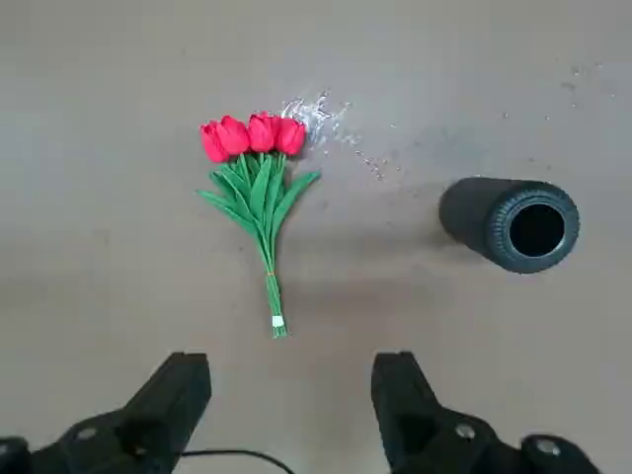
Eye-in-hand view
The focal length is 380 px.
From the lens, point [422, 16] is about 51.4 centimetres away.
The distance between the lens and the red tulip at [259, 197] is 53.2 centimetres.
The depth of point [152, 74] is 54.5 centimetres.
